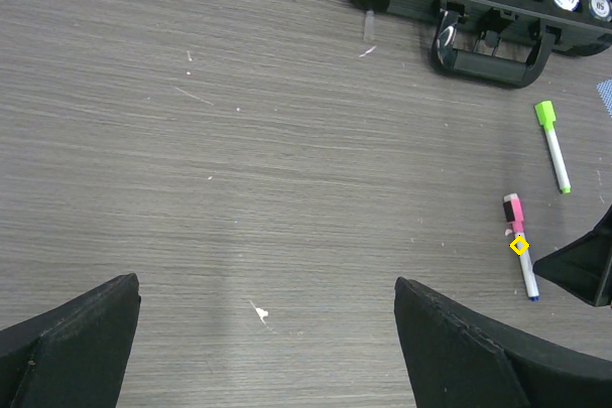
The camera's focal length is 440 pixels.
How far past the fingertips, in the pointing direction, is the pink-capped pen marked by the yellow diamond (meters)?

Around 0.199 m forward.

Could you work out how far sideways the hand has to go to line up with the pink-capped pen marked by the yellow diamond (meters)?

For the pink-capped pen marked by the yellow diamond: 0.259 m to the right.

